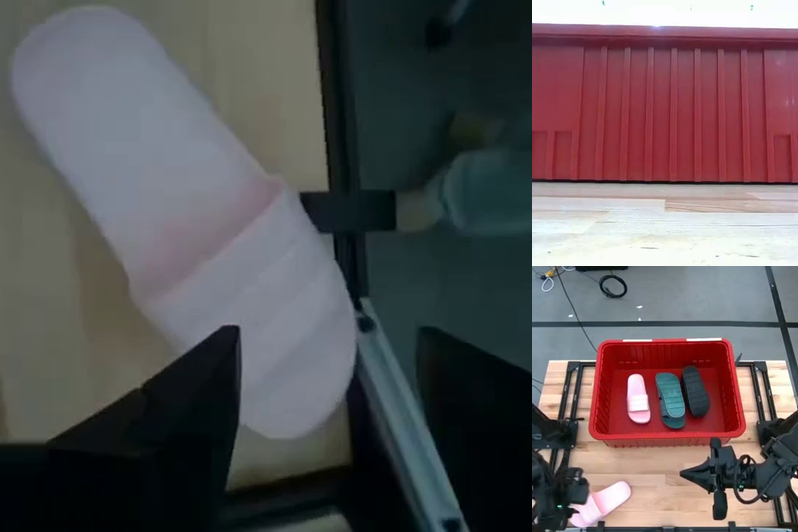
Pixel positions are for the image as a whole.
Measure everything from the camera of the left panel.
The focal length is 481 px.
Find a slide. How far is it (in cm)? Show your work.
Pixel: (180, 238)
Opposite edges: (27, 36), (344, 393)
Size in pixels = sqrt((344 - 27)**2 + (393 - 36)**2) = 477 px
Real size ~ 26.1 cm
Depth = focal length * real size / size in pixels = 481 * 26.1 / 477 = 26.3 cm
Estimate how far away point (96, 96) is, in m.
0.25
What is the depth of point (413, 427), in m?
0.27
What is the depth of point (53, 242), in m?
0.26
